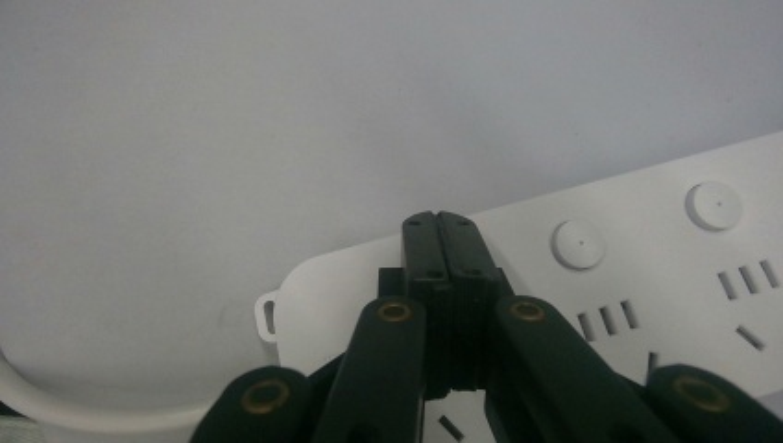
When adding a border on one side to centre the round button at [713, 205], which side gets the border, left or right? right
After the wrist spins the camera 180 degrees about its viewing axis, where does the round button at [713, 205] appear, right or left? left
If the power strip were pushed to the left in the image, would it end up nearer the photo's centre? yes
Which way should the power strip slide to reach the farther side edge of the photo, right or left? left
